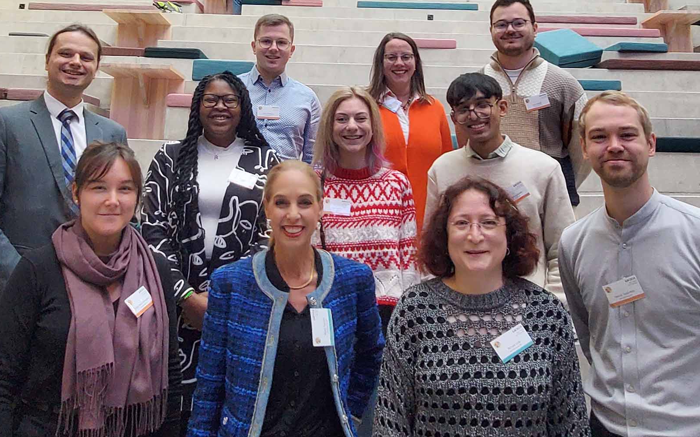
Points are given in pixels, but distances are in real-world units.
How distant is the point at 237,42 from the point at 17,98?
5.87ft

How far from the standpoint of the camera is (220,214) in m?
1.41

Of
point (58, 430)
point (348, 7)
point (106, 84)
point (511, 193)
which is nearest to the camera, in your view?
point (58, 430)

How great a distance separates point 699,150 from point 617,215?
2464mm

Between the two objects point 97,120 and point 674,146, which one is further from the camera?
point 674,146

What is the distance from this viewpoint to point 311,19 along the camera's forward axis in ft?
17.0

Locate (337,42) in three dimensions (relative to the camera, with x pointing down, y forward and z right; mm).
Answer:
(-1681, 4691, -120)

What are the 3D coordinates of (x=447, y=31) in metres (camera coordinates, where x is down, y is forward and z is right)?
(-1.95, 5.12, 1.01)

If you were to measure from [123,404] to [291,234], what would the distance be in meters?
0.52

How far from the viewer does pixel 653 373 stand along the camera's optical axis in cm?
104

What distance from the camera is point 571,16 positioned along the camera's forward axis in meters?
5.26

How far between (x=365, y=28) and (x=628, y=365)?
467cm

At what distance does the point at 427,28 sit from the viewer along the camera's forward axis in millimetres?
5044

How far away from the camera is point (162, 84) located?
3.47 metres

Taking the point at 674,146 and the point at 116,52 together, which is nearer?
the point at 674,146

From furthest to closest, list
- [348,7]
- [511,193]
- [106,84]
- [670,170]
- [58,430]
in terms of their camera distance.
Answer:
[348,7] → [106,84] → [670,170] → [511,193] → [58,430]

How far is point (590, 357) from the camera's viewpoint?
1.21m

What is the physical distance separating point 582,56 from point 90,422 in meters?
3.91

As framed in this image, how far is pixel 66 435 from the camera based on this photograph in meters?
0.98

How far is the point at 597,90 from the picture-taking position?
342cm

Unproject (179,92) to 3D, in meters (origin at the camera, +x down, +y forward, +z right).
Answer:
(-0.91, 3.50, -1.24)

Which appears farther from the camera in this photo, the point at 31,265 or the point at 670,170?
the point at 670,170

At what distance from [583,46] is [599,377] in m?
3.33
